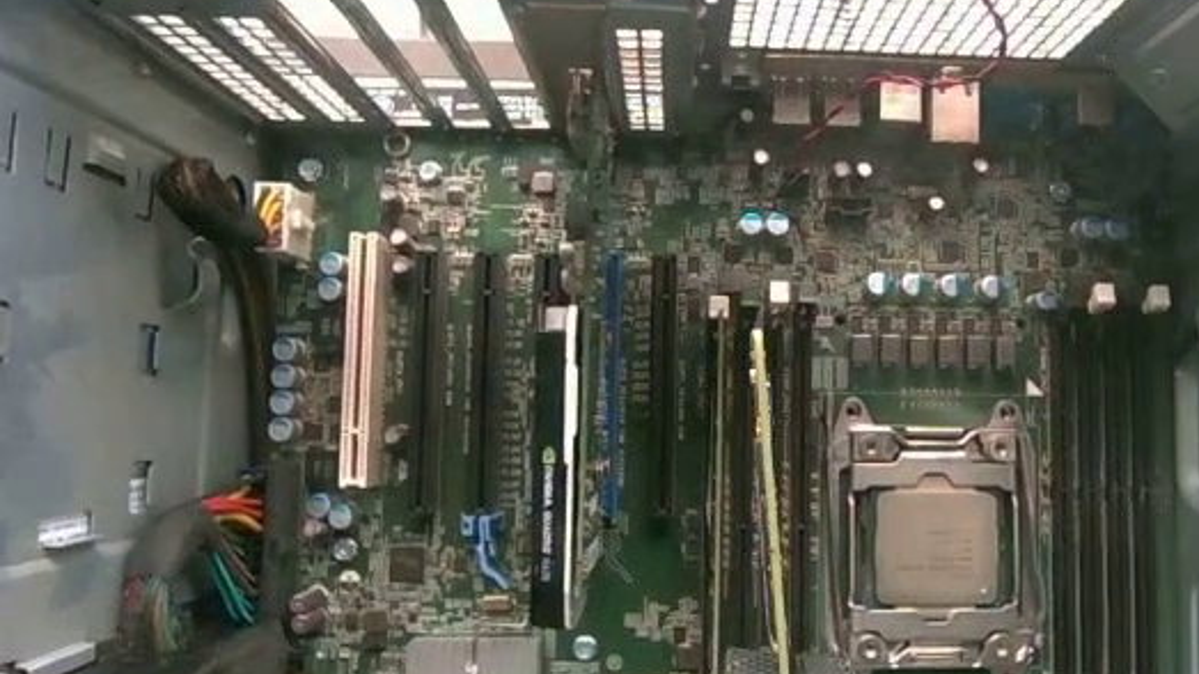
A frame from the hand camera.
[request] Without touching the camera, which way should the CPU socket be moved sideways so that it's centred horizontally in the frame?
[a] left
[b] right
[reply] a
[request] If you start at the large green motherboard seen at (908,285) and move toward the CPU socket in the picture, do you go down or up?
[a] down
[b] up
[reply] a
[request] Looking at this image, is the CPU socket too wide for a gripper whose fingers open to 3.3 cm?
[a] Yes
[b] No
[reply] a
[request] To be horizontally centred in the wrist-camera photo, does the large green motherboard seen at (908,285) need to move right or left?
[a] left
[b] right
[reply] a
